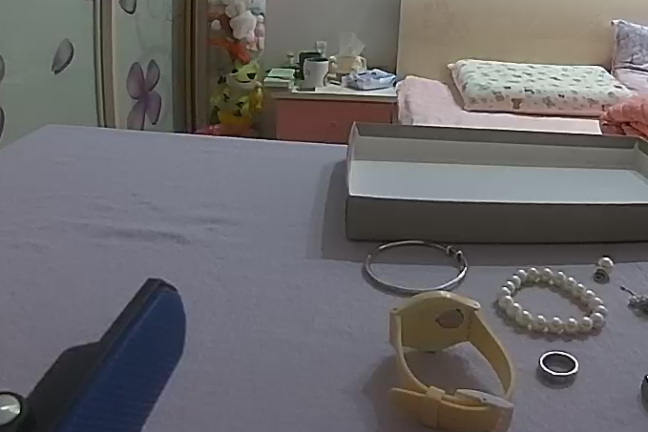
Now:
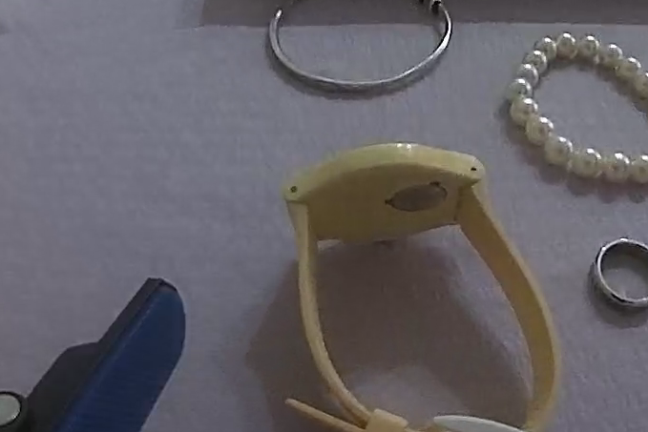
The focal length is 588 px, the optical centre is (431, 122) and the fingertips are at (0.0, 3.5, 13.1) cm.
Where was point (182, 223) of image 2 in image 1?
[325, 340]
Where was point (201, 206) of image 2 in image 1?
[335, 334]
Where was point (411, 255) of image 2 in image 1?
[445, 357]
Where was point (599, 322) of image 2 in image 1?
[541, 385]
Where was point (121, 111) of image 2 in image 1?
[282, 292]
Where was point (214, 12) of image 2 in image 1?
[329, 253]
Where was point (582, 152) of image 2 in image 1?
[537, 318]
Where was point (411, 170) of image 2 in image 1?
[448, 302]
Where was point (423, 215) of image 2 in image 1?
[452, 332]
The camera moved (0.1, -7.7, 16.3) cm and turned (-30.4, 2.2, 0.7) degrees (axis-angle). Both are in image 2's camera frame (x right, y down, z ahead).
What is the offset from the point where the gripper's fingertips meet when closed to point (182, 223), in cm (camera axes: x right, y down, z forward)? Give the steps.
Match in image 1: (325, 340)
Lens distortion: too large to triangulate
Estimated depth: about 15.5 cm
Right of the camera: about -7.1 cm
Down from the camera: about 2.9 cm
Offset = (right, down, depth) - fingertips = (-7.1, 2.9, 15.5) - (0.0, 3.5, 13.1) = (-7.1, -0.6, 2.4) cm
Between the fingers? no
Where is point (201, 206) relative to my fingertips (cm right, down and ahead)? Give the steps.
Match in image 1: (335, 334)
Lens distortion: too large to triangulate
Estimated depth: about 16.0 cm
Right of the camera: about -6.7 cm
Down from the camera: about 2.4 cm
Offset = (right, down, depth) - fingertips = (-6.7, 2.4, 16.0) - (0.0, 3.5, 13.1) = (-6.7, -1.1, 2.9) cm
Between the fingers? no
